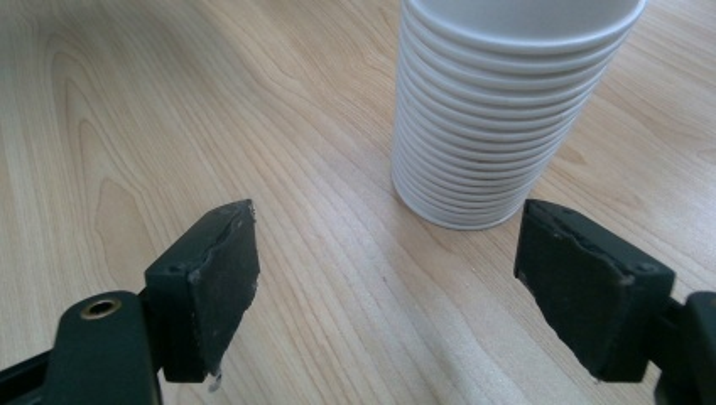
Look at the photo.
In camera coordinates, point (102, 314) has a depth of 6.1 cm.
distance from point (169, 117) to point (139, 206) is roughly 6.7 cm
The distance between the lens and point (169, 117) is 23.3 cm.
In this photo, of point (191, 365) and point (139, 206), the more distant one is point (139, 206).
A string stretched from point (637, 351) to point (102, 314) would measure 9.5 cm.
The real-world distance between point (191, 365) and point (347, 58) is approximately 23.1 cm.
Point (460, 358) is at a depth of 14.9 cm.
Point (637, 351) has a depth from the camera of 6.7 cm.
